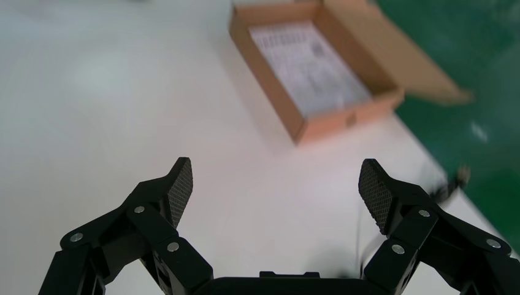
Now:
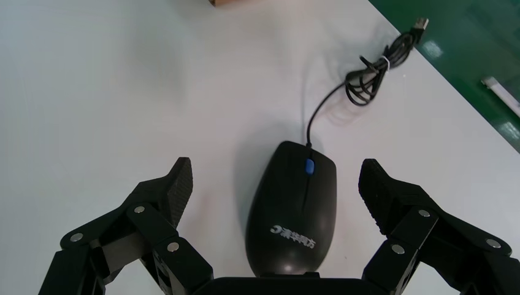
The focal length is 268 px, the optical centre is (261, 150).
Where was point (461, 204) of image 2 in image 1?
out of view
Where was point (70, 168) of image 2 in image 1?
hidden
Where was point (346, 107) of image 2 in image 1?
hidden
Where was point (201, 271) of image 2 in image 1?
on the gripper
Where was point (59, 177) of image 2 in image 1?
hidden
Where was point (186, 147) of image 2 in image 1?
[268, 264]
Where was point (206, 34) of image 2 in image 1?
[290, 167]
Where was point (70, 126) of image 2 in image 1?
[192, 237]
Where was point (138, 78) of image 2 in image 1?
[239, 202]
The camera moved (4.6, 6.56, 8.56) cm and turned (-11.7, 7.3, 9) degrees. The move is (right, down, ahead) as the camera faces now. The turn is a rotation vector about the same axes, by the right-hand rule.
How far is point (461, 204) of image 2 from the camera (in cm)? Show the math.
In image 1: out of view, so can't triangulate
Estimated depth ≈ 30.0 cm
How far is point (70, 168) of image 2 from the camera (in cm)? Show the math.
In image 1: hidden, so can't triangulate
Estimated depth ≈ 19.2 cm
